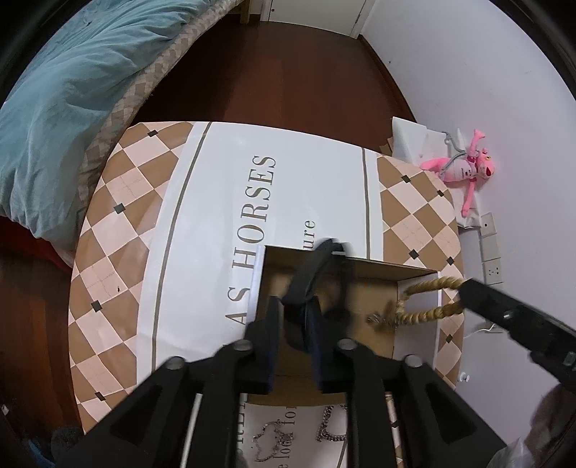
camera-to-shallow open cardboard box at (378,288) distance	24.1 cm
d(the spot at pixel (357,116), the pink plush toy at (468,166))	63.8 cm
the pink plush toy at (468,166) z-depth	56.7 cm
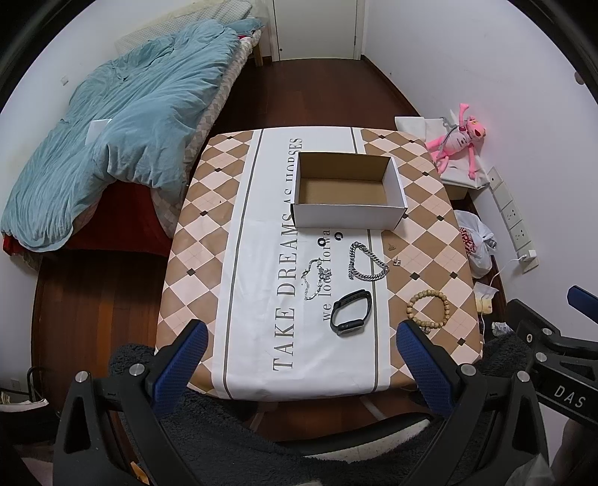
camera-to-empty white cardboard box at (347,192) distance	42.5 cm
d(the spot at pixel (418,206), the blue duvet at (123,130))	67.1 cm
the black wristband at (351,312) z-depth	33.6 cm
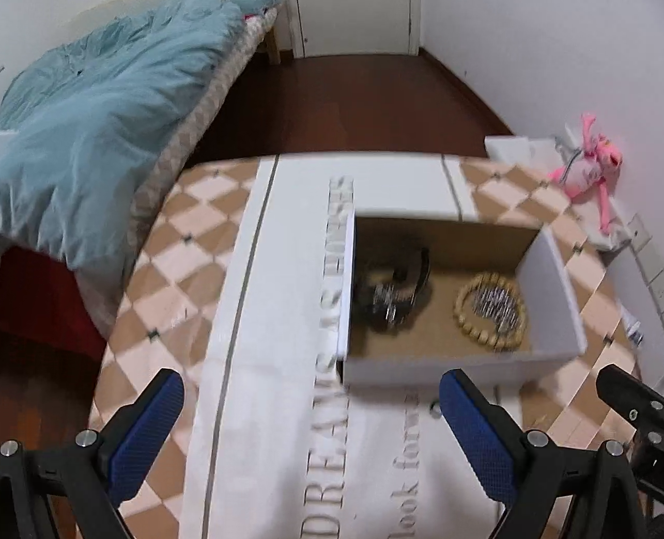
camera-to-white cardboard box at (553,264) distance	21.9 cm
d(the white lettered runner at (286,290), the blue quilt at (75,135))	34.1 cm
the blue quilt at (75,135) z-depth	27.8 cm
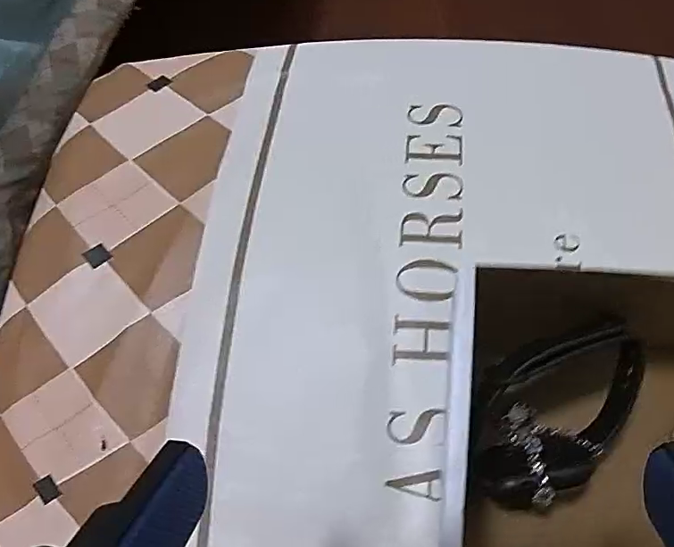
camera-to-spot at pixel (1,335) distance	26.1 cm
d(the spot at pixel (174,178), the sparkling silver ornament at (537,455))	22.5 cm
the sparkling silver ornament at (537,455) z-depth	17.4 cm
